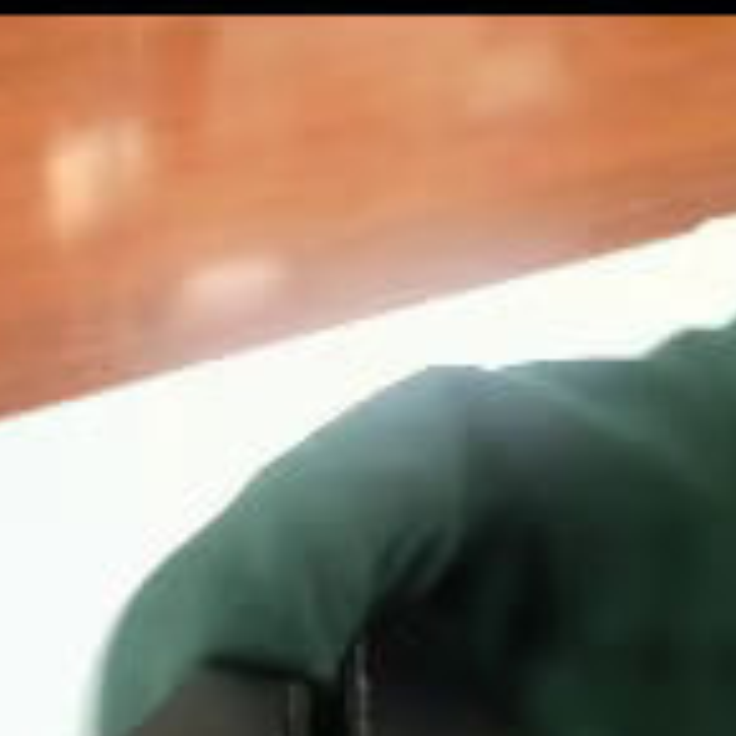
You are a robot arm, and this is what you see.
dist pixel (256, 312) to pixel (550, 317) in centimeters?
23.0 cm
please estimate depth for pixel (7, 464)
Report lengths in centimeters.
78.2 cm
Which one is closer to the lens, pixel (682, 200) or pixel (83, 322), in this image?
pixel (83, 322)
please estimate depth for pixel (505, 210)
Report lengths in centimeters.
102.2 cm
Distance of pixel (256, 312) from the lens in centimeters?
90.3 cm
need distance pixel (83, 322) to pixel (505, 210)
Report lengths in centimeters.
36.4 cm
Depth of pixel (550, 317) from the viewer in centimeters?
95.6 cm
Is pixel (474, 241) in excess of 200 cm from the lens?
nope
